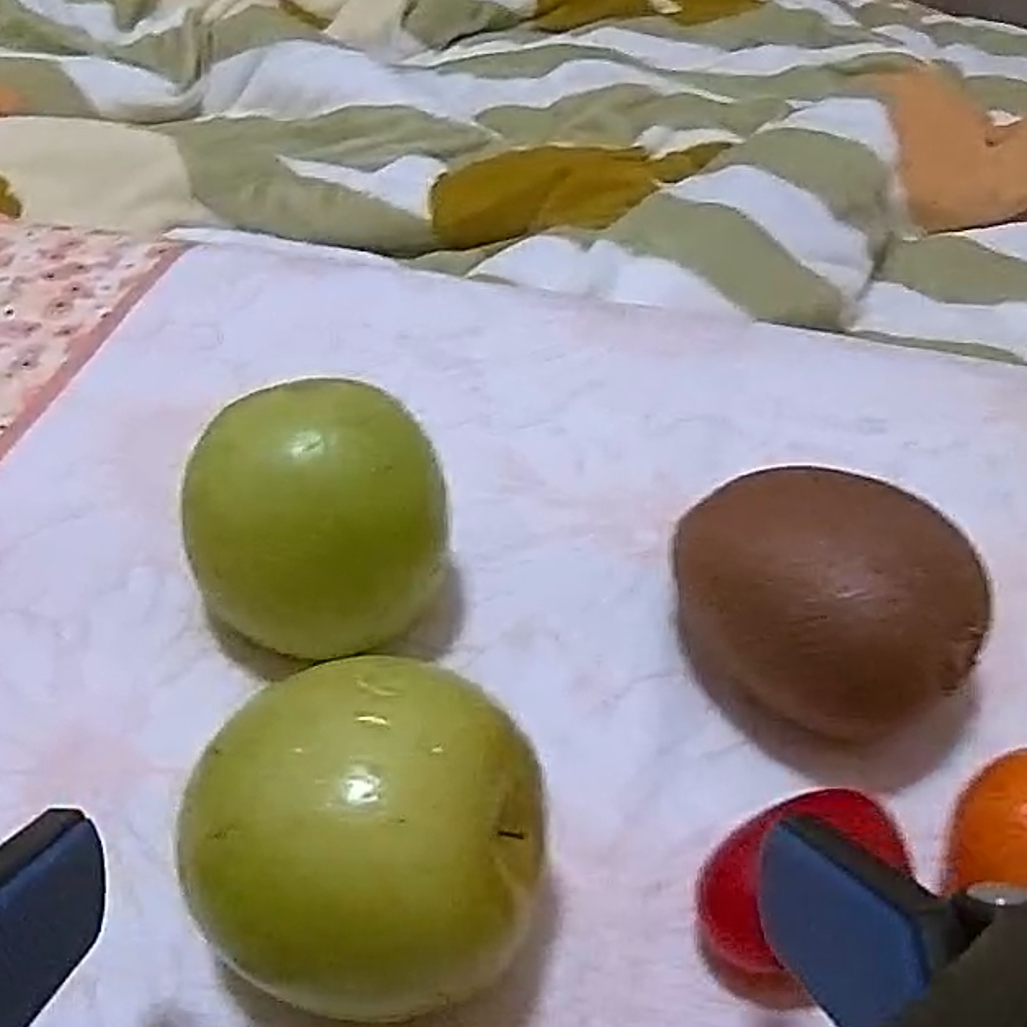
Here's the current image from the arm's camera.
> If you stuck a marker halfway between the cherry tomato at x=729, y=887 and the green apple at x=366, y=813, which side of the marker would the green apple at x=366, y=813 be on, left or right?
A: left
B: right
A: left
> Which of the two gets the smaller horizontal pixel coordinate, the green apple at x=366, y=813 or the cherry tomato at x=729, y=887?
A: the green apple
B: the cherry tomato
A: the green apple
